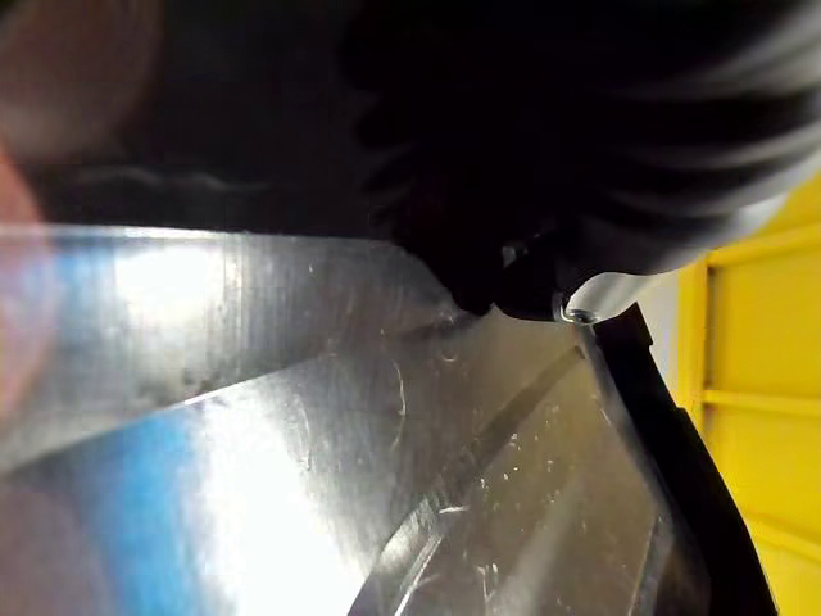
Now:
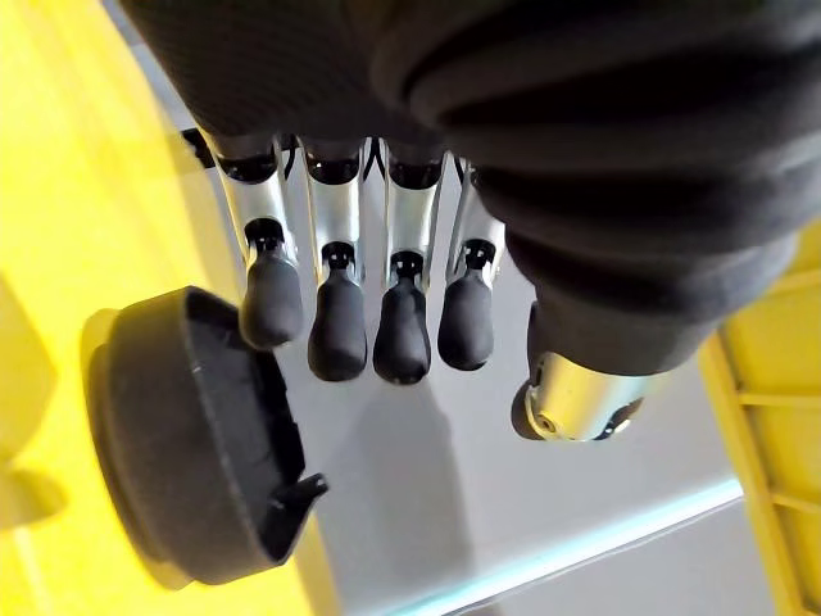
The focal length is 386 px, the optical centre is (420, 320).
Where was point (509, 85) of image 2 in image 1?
on the gripper
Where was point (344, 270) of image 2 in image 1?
moved
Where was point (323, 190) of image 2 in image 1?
moved
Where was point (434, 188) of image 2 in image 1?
moved
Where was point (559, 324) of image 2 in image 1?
on the gripper
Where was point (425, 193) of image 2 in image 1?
moved
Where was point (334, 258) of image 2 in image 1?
moved
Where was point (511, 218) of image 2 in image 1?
on the gripper
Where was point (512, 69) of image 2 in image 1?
on the gripper
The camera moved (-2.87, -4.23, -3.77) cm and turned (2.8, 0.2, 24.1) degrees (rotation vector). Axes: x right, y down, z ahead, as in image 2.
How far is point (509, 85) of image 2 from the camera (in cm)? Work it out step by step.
Match in image 1: it moves with the camera, so can't triangulate
Depth: about 5.0 cm
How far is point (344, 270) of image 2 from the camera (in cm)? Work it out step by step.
Match in image 1: it moved, so can't triangulate
Depth: about 13.8 cm
